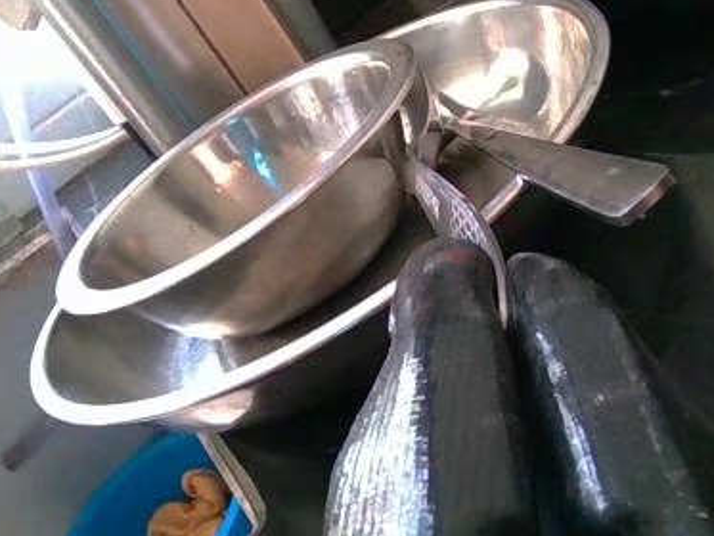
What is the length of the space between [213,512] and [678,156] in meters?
0.430

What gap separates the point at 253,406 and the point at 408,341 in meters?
0.109

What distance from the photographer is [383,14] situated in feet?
1.538

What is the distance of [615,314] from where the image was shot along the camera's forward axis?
7.6 cm

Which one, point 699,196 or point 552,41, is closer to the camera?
point 699,196

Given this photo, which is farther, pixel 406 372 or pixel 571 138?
pixel 571 138

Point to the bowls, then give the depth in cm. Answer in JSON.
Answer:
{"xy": [251, 198], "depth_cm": 27.2}

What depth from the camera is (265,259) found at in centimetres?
19.8

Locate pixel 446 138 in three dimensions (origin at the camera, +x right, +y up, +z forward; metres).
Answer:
(0.027, 0.039, 0.227)

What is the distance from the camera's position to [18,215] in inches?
21.39

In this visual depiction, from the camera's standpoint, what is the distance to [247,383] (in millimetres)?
168

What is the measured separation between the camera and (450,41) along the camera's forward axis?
26.0 centimetres

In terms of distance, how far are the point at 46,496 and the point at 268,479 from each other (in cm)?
45.8

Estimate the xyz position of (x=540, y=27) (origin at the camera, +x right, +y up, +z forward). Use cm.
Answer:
(5.6, 7.3, 22.5)

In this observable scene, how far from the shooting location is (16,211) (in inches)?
21.34

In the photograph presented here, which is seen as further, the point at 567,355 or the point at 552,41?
the point at 552,41

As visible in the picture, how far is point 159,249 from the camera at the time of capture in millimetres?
257

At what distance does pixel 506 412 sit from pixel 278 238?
0.137 meters
